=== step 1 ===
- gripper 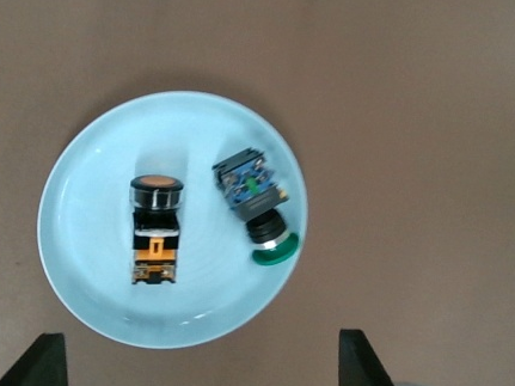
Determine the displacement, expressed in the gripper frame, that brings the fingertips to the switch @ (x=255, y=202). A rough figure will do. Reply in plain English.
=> 0.02 m right, 0.02 m up and 0.15 m forward to get there.
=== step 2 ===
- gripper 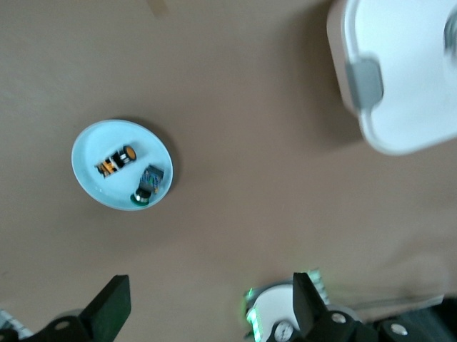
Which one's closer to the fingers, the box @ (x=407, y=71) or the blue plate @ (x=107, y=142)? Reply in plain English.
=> Pretty sure it's the box.
